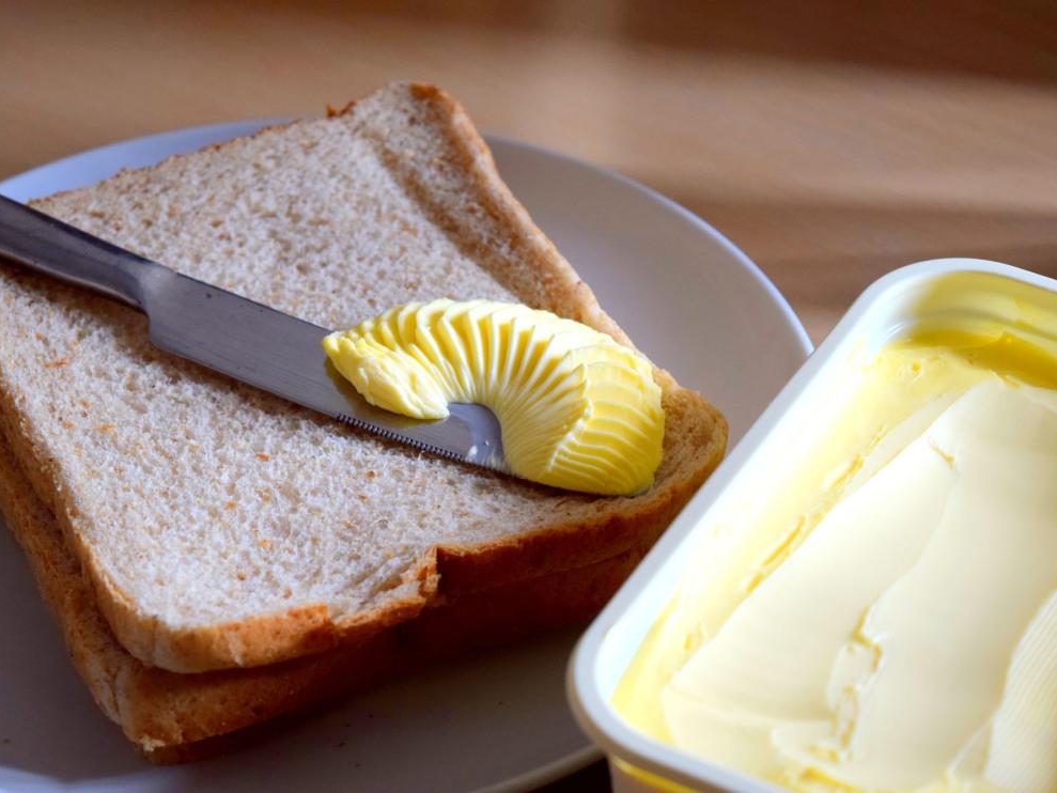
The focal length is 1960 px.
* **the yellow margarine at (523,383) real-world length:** 0.061 m
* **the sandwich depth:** 0.338 m
